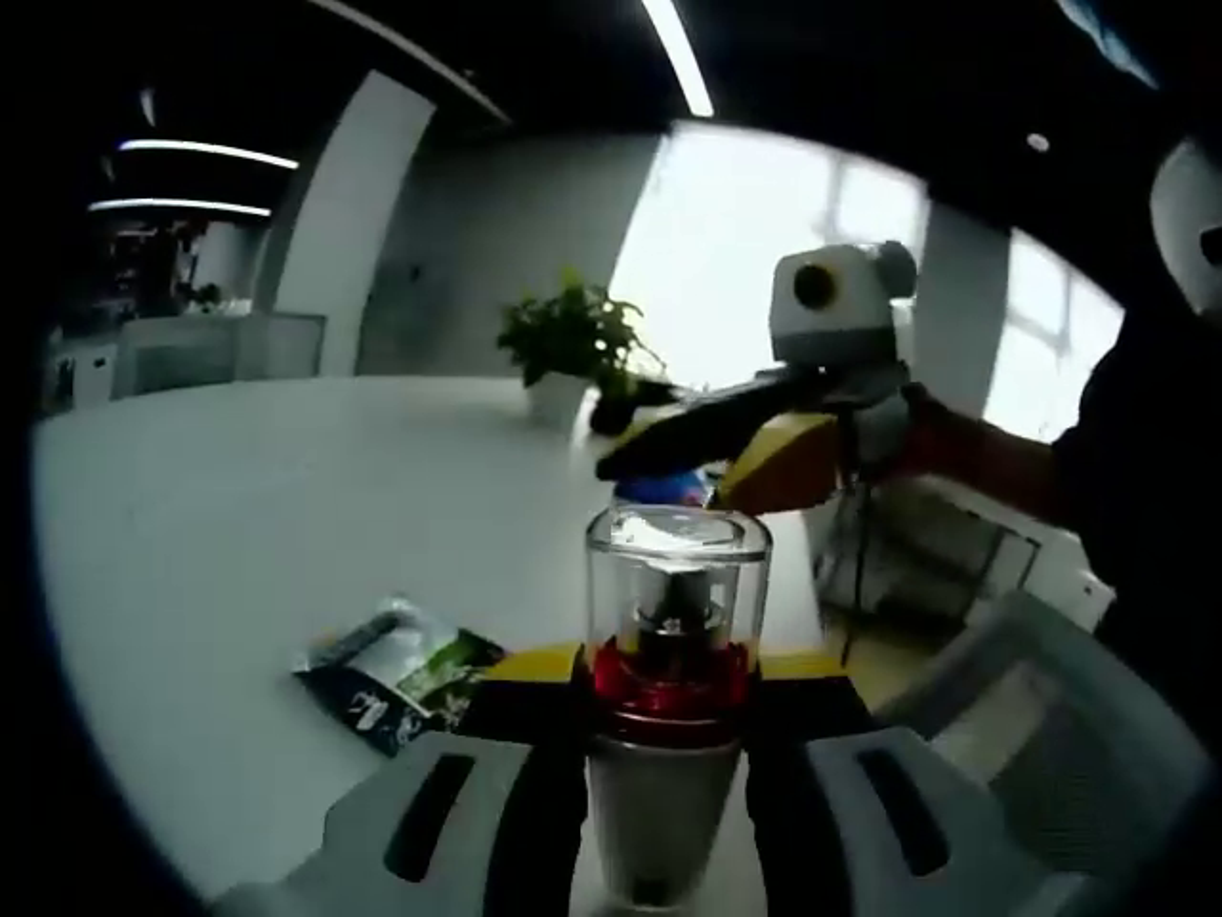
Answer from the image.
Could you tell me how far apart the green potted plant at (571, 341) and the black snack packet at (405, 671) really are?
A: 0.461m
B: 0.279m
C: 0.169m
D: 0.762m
D

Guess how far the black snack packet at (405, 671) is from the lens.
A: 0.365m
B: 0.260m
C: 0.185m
C

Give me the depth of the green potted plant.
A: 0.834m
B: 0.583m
A

